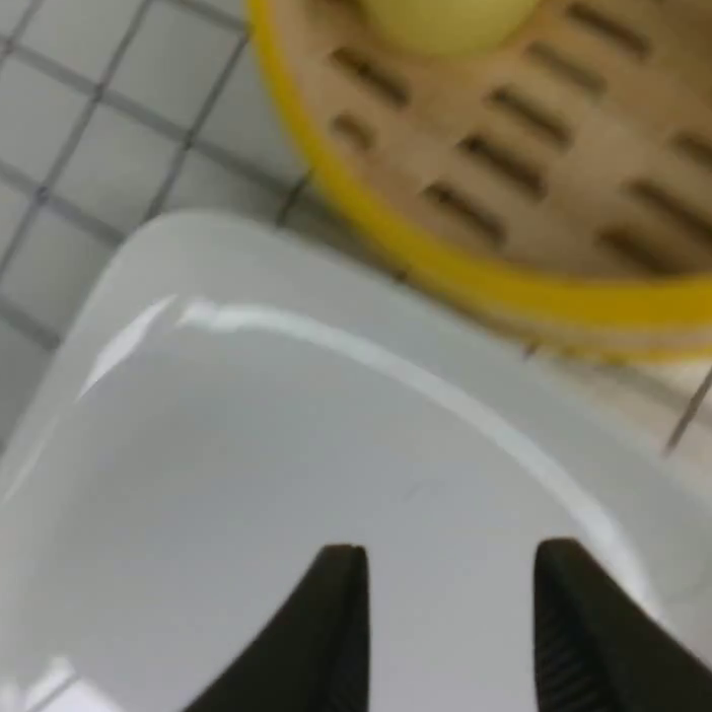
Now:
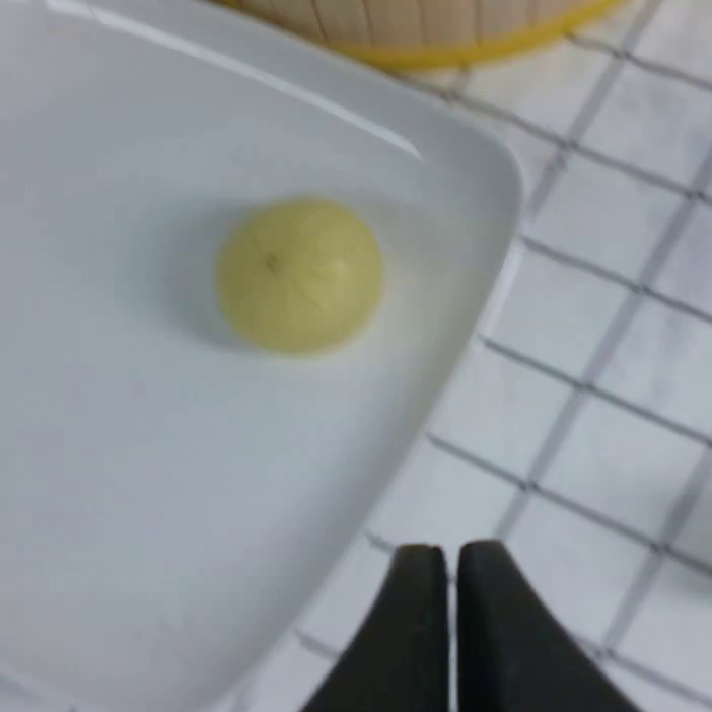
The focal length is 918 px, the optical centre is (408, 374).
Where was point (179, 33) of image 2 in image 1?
[360, 325]
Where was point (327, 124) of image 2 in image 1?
[535, 442]
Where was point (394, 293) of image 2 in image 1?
hidden
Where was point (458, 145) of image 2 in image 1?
[708, 499]
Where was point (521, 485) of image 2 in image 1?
out of view
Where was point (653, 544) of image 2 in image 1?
out of view
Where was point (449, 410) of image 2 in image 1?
out of view
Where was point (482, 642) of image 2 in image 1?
on the gripper
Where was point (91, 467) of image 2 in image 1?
out of view
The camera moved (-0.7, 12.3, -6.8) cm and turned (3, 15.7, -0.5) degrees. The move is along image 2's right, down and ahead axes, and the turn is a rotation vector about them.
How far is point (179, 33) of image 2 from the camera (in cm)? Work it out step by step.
Match in image 1: (360, 325)
Lens distortion: small
Corrected for the turn = (360, 325) rotated by (-3, -15.7, 0.5) degrees = (98, 370)
Shift in y = 370 - 33 = 337 px
Pixels from centre = 370 - 374 = -4 px
Depth = (focal length × move down - pixels from centre × move ahead) / shift = (918 × 12.3 - (-4) × (-6.8)) / 337 = (11291.4 - 27.2) / 337 = 11264.2 / 337 = 33.4 cm
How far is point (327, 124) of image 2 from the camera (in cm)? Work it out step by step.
Match in image 1: (535, 442)
Lens distortion: small
Corrected for the turn = (535, 442) rotated by (-3, -15.7, 0.5) degrees = (281, 491)
Shift in y = 491 - 124 = 367 px
Pixels from centre = 491 - 374 = 117 px
Depth = (focal length × move down - pixels from centre × move ahead) / shift = (918 × 12.3 - 117 × (-6.8)) / 367 = (11291.4 - (-795.6)) / 367 = 12087 / 367 = 32.9 cm
